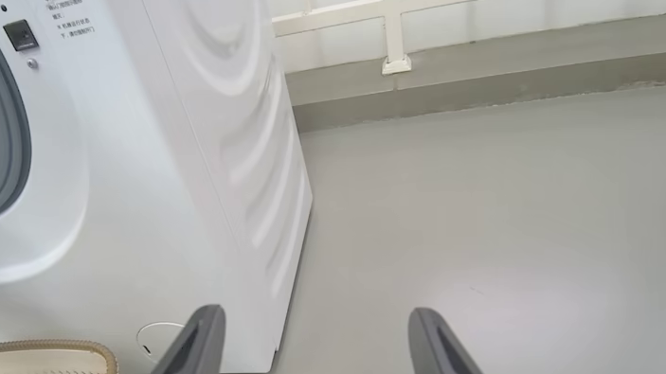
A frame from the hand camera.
From the camera, how far is the spot at pixel (493,299)?
About 0.647 m
What distance separates the spot at pixel (319,168) from the camera?
About 1.042 m
Distance between the basket at (8,352) and the spot at pixel (493,299) please
About 0.641 m
Would you say the basket at (8,352) or the spot at pixel (295,86) is farther from the camera?
The spot at pixel (295,86)
nearer the camera? the spot at pixel (613,218) or the spot at pixel (435,171)
The spot at pixel (613,218)
Which is the more faraway one, the spot at pixel (419,140) or the spot at pixel (434,244)?
The spot at pixel (419,140)
how far apart the spot at pixel (435,171) and the spot at pixel (295,86)
About 0.501 m
